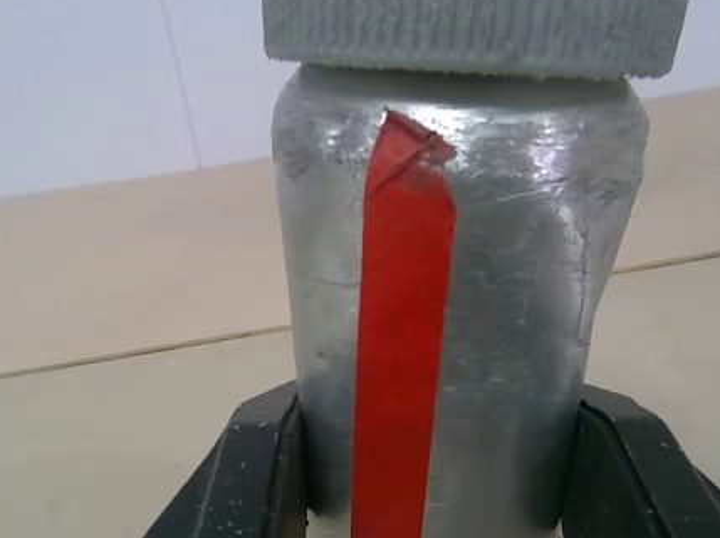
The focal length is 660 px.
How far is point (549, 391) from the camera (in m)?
0.076
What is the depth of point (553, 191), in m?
0.066
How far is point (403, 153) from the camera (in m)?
0.065
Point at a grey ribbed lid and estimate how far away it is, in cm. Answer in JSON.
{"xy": [487, 20], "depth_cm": 6.0}
